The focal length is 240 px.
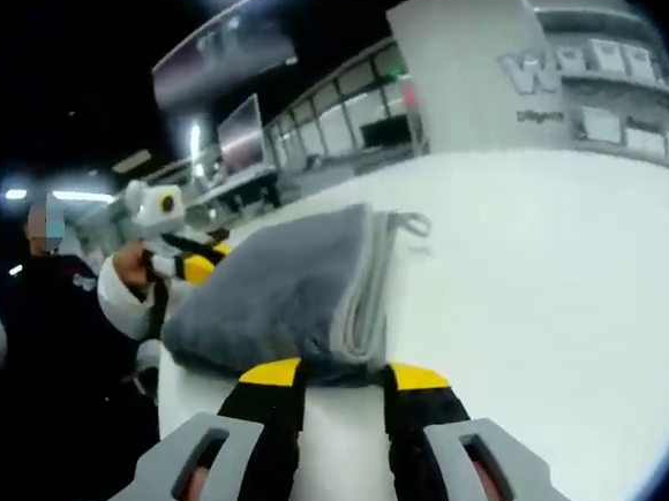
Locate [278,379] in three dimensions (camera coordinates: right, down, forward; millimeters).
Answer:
(-23, 52, 88)

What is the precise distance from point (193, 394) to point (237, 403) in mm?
119

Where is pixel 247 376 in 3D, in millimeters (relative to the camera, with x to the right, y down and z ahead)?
(-36, 52, 87)

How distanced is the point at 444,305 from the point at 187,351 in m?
0.189

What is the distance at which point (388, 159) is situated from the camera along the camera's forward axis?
235.5 centimetres

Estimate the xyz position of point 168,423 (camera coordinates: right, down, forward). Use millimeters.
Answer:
(-121, 126, 114)

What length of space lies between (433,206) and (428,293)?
0.757ft

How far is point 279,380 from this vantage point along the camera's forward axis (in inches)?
3.43

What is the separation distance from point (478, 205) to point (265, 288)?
321mm

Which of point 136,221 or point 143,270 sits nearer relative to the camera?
point 136,221

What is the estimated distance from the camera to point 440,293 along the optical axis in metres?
0.177

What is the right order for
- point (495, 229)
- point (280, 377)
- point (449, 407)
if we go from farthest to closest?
point (495, 229) > point (280, 377) > point (449, 407)

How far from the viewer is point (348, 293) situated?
0.417ft

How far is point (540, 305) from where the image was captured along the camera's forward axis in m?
0.120

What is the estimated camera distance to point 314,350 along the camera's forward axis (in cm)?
11.1

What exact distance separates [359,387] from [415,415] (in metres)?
0.069

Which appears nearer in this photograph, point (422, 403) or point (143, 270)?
point (422, 403)

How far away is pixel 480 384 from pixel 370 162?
92.66 inches

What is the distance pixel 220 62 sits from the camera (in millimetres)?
565

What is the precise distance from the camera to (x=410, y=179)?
2.098ft

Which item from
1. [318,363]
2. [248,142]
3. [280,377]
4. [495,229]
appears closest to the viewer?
[280,377]

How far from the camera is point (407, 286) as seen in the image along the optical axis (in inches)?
7.88

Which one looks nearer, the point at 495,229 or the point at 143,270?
the point at 495,229
